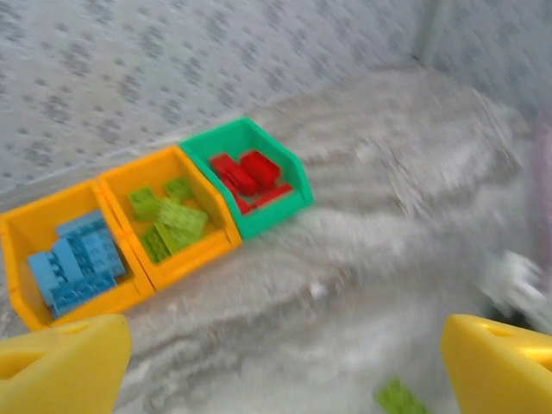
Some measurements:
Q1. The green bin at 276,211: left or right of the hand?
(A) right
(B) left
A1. B

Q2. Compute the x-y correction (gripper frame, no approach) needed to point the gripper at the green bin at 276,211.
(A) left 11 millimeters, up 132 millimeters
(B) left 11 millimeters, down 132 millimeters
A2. B

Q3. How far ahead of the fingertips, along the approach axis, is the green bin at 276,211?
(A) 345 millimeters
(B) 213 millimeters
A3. A

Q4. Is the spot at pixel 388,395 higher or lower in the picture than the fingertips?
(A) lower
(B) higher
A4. A

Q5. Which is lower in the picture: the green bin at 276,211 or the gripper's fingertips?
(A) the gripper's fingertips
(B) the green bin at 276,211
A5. A

